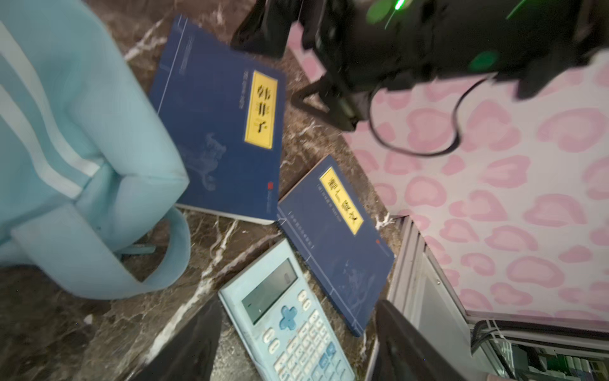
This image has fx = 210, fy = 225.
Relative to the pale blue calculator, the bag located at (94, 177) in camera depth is closer.
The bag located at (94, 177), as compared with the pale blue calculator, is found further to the left in the image.
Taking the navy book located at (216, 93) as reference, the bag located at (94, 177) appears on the left side in the photo.
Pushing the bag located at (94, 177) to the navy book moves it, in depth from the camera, farther
